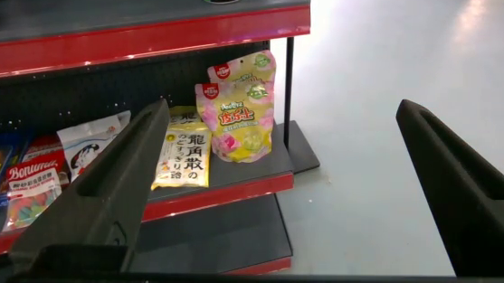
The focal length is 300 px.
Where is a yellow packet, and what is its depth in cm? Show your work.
Location: (234, 103)
Edge pixels: (205, 123), (272, 121)
Size in pixels = √((272 - 205)² + (123 - 121)²) = 67 px
Actual size ≈ 15.3 cm
Depth = focal length · actual size / size in pixels = 300 · 15.3 / 67 = 68.5 cm
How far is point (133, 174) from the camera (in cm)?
9.1
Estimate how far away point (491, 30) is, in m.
2.324
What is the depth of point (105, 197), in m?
0.077
